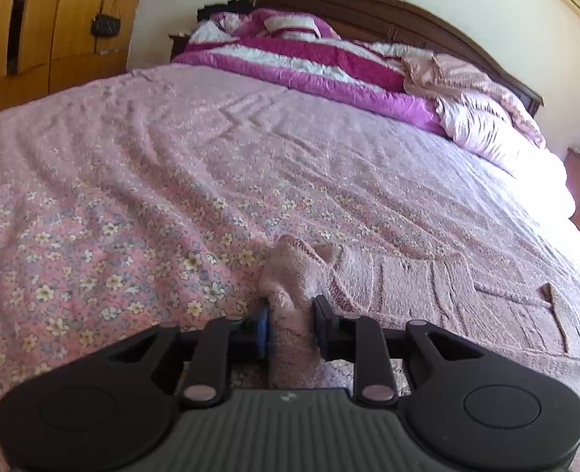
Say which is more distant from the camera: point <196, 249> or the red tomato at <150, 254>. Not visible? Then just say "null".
null
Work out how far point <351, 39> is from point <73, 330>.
1855 millimetres
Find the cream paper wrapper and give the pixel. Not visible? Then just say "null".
null
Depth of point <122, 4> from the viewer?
1425 millimetres
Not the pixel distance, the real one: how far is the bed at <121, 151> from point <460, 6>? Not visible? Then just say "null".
2127 millimetres
